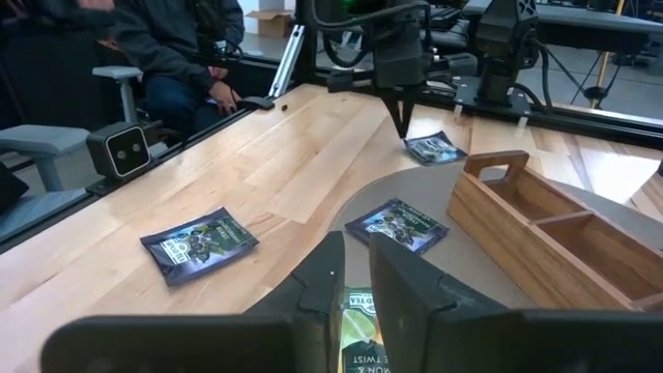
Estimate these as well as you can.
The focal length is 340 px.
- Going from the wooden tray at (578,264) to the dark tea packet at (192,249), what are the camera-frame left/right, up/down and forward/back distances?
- Left by 27.3 cm / up by 0.2 cm / forward by 4.9 cm
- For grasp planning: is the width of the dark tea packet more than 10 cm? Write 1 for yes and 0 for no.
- 0
